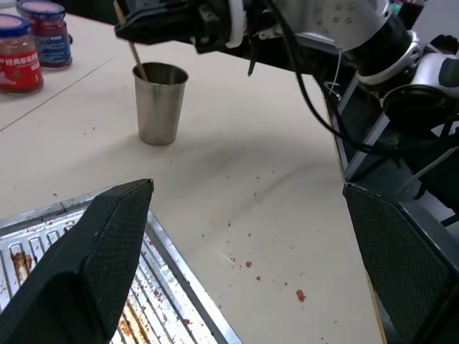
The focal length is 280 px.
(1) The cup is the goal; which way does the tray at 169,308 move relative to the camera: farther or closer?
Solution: farther
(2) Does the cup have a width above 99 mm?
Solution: nope
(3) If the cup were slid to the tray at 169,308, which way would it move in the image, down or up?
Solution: down
